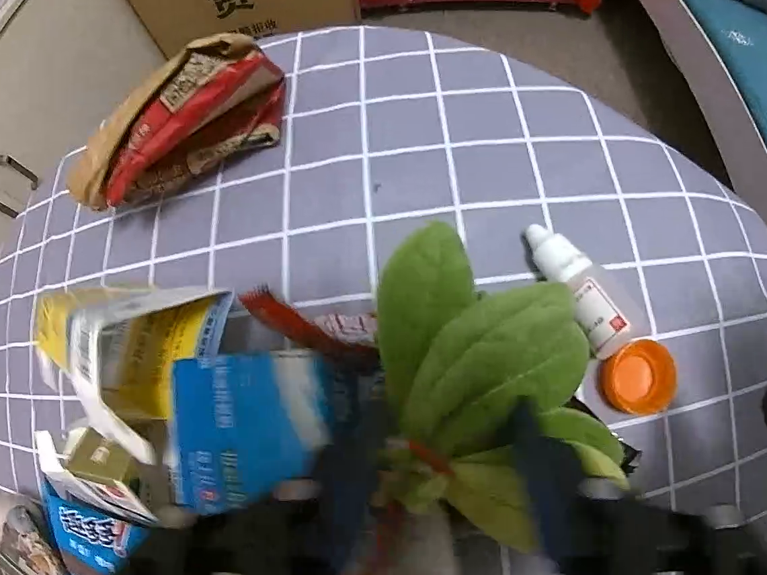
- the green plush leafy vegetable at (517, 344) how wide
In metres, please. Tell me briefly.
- For the green plush leafy vegetable at (517, 344), the width is 0.030 m.
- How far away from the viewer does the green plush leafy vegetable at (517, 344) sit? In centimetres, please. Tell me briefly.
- The z-distance from the camera to the green plush leafy vegetable at (517, 344) is 11.4 cm.
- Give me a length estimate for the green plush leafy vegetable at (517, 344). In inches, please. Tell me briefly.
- The length of the green plush leafy vegetable at (517, 344) is about 2.3 in.
